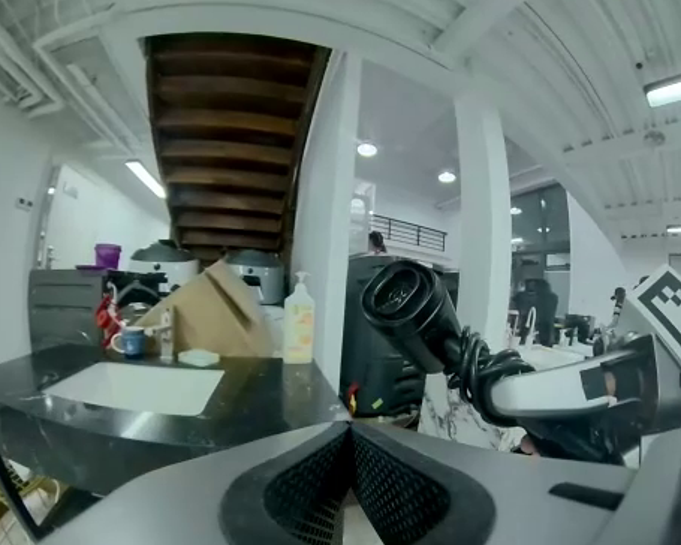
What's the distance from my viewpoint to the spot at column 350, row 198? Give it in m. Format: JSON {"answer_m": 1.141}
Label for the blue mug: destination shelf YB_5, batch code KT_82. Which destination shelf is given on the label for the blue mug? The destination shelf is YB_5.
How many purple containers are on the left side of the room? There is one purple container.
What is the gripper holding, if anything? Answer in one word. Nothing
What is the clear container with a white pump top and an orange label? It is a pump bottle.
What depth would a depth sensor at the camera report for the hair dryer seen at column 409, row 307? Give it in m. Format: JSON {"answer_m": 0.164}
